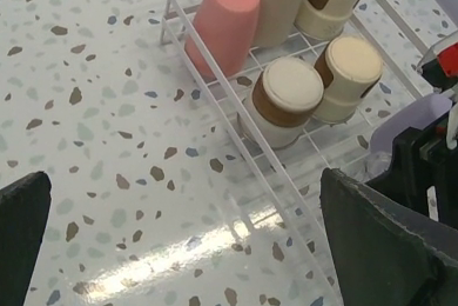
**Question:** What is the projected distance from the fingertips to the short beige cup at <349, 66> along the approach direction?
**Answer:** About 10.7 inches

**Question:** Left of the end effector or right of it, where's the pink cup at <226, 19>?
**Answer:** Right

**Question:** The pink cup at <226, 19>: still ahead of the fingertips after they advance 5.5 inches in the direction they face? Reply YES or NO.
**Answer:** YES

**Question:** right of the claw: the short beige cup at <349, 66>? Reply YES or NO.
**Answer:** YES

